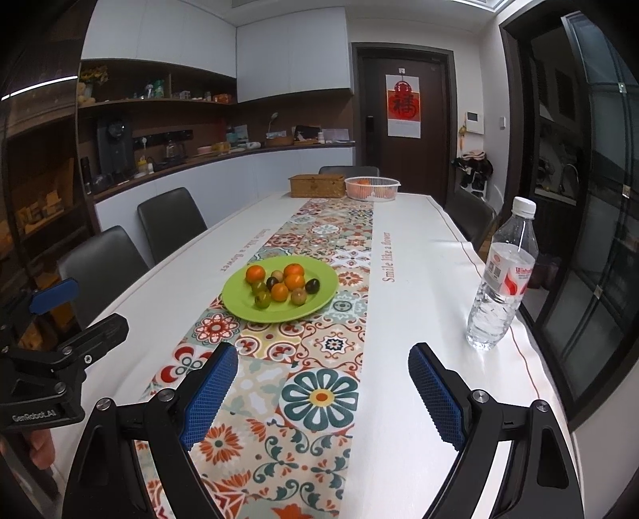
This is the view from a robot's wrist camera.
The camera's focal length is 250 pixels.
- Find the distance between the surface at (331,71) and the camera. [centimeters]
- 149 cm.
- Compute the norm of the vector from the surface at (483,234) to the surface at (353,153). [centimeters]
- 163 cm.
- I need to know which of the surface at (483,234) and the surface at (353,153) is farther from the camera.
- The surface at (353,153).
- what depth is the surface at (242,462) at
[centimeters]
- 19 cm.
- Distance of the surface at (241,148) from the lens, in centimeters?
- 204 cm.
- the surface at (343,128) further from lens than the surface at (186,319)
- Yes.
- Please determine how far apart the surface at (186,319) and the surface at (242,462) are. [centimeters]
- 29 cm.
